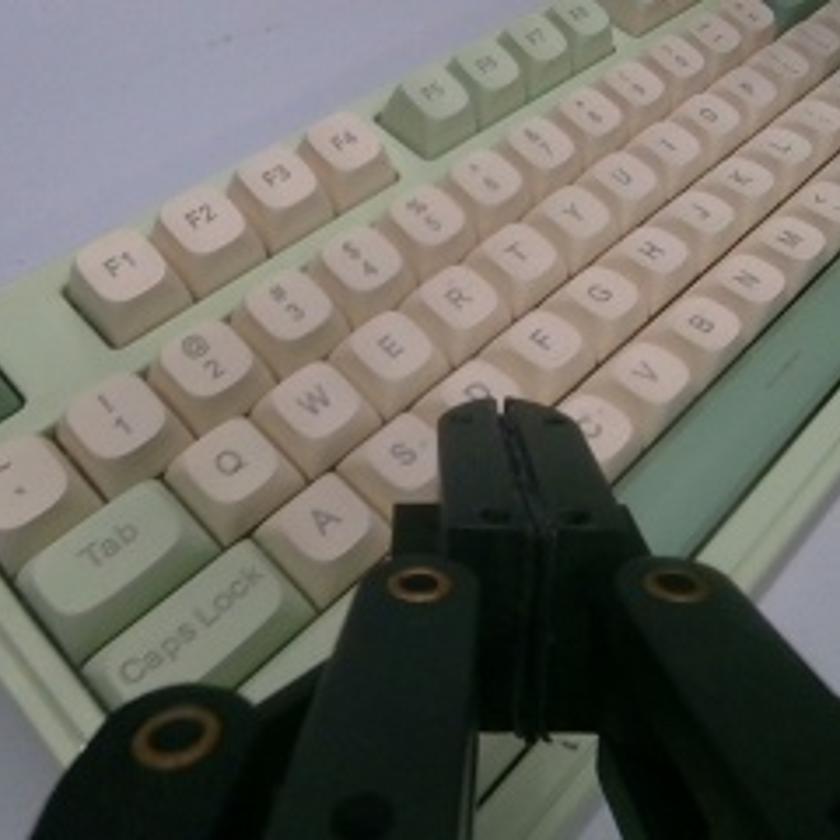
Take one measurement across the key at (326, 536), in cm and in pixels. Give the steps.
True size ≈ 1.7 cm
Edges: (285, 573), (364, 504)
Size in the image = √((364 − 285)² + (573 − 504)²) = 105 px
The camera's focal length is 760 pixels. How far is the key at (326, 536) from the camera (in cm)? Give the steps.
Distance = focal length × true size / size in the image = 760 × 1.7 / 105 = 12.3 cm
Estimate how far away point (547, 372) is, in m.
0.146
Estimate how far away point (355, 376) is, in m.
0.145
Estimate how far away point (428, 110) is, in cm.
17.8
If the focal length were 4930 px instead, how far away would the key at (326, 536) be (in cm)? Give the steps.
Distance = focal length × true size / size in the image = 4930 × 1.7 / 105 = 79.8 cm
